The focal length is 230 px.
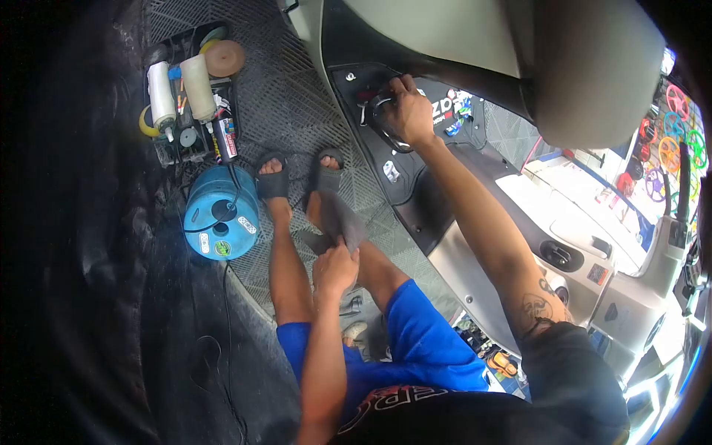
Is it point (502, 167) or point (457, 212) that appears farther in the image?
point (502, 167)

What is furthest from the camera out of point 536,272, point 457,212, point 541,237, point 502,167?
point 502,167

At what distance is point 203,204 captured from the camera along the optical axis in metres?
0.472

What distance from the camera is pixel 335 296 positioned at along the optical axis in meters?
0.378

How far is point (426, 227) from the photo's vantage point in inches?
23.78

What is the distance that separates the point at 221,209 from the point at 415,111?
50.7 cm

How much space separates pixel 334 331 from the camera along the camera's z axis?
14.07 inches

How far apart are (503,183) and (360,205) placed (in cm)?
59.1

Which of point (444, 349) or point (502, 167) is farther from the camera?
point (502, 167)

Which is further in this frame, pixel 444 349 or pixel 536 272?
pixel 444 349

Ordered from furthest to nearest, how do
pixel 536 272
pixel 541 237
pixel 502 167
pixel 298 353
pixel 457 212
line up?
pixel 502 167, pixel 541 237, pixel 298 353, pixel 457 212, pixel 536 272

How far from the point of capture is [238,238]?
1.903ft

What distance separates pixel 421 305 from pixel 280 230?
437mm

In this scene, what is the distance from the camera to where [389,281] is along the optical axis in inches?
19.06

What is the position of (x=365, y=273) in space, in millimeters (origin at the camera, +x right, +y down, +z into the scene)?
(-7, 110, 556)

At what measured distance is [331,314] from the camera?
14.31 inches

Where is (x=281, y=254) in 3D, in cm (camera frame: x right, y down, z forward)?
(-22.3, 6.5, 55.4)

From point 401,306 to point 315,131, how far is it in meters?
0.590

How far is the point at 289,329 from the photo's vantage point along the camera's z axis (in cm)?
38.0

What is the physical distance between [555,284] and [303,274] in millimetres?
566

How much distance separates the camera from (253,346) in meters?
0.674

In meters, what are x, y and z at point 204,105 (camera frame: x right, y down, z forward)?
(-0.348, -0.261, 0.339)

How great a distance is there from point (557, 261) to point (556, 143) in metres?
0.312
